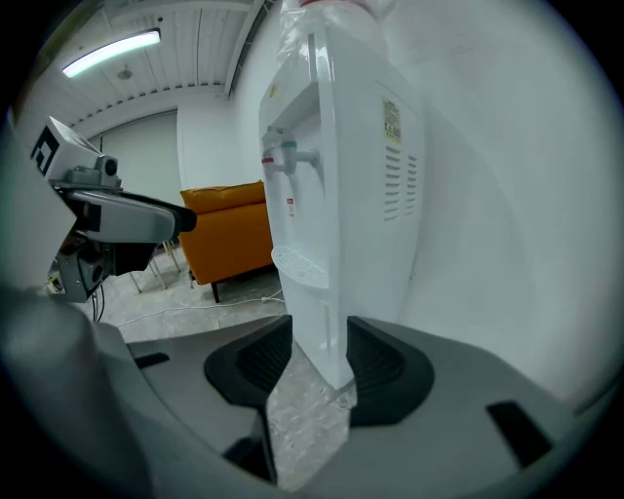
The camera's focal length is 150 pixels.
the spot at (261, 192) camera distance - 831 mm
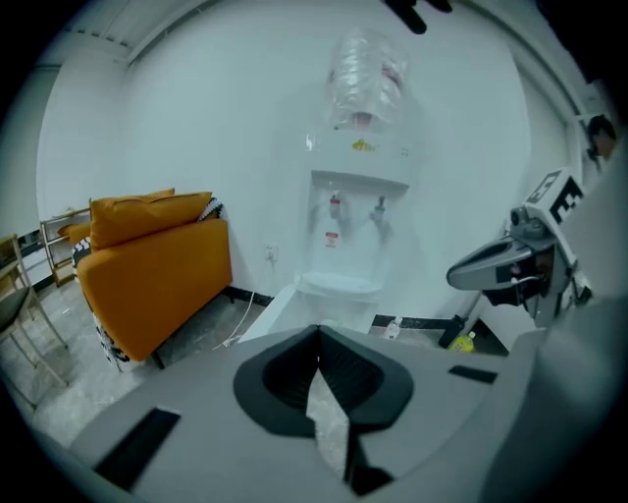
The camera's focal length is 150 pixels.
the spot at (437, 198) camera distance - 550 mm
